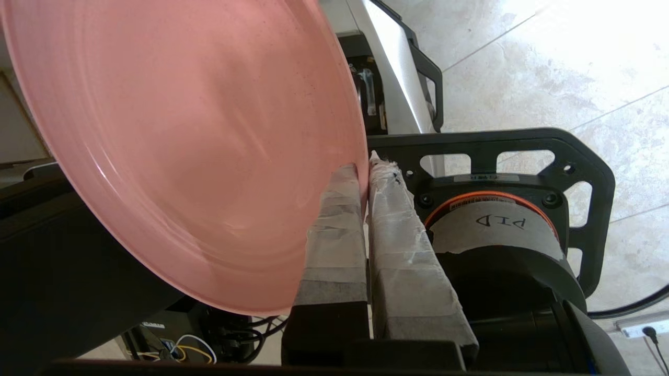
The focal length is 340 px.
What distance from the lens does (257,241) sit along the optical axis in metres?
0.207

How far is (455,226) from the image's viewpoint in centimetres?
19.3

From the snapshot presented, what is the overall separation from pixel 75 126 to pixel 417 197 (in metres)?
0.220

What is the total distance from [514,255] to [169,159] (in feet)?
0.669

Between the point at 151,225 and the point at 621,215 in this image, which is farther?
the point at 621,215

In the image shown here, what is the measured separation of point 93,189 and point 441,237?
21.1cm

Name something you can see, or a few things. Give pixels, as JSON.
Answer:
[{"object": "pink plate", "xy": [188, 146]}]

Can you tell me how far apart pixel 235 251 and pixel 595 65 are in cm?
105.2

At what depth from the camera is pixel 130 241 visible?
0.681 feet

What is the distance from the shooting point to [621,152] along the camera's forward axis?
37.28 inches

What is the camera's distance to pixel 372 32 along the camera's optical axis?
0.761m

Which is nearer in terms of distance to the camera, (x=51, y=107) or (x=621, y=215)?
(x=51, y=107)

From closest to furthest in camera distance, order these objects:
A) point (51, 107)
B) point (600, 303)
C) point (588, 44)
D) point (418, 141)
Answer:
point (51, 107)
point (418, 141)
point (588, 44)
point (600, 303)

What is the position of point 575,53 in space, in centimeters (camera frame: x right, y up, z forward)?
(62.1, 35.6, 86.7)

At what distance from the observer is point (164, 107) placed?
20.0cm

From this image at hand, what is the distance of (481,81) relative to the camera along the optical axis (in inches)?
37.84

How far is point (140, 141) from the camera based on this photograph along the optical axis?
0.206 meters

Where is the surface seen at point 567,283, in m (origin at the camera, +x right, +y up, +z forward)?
(0.111, -0.045, 0.160)
